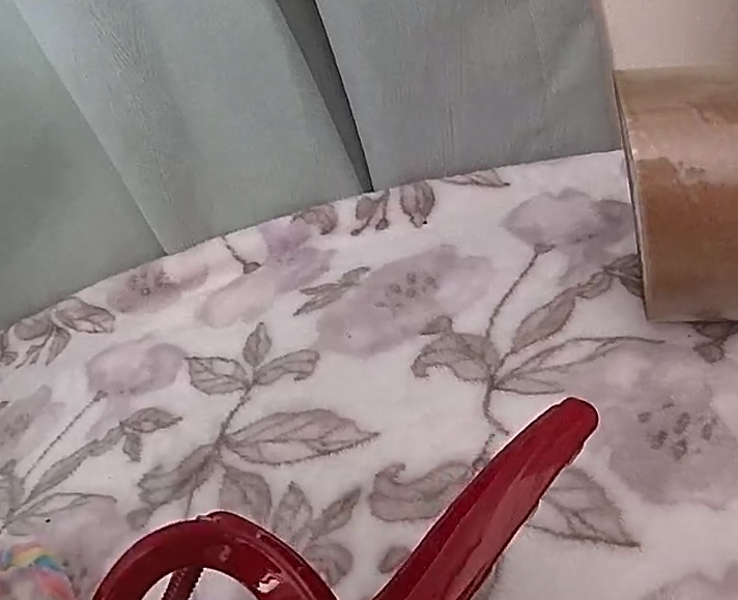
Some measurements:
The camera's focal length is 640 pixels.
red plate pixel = no red plate in this image
floral blanket pixel = [308, 386]
